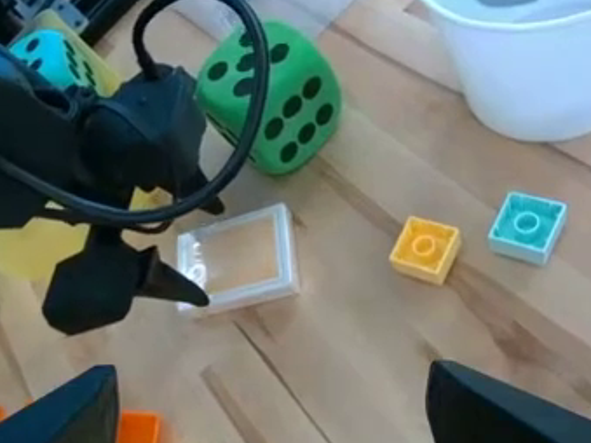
Looking from the camera, where would a wedge on the teal block @ 525,231 stop it from drifting sideways into the green die @ 305,93, right or left?
Answer:
left
If the yellow block @ 429,241 must leave the photo by the nearest side, which way does it travel, right or left?
Answer:
right
If I tell you to grab whichever is farther right in the image, which do you take, the green die @ 305,93 or the teal block @ 525,231?
Answer:
the teal block
Is there more horizontal room between the yellow block @ 429,241 and the right edge of the photo than between it and the left edge?
Answer:
no
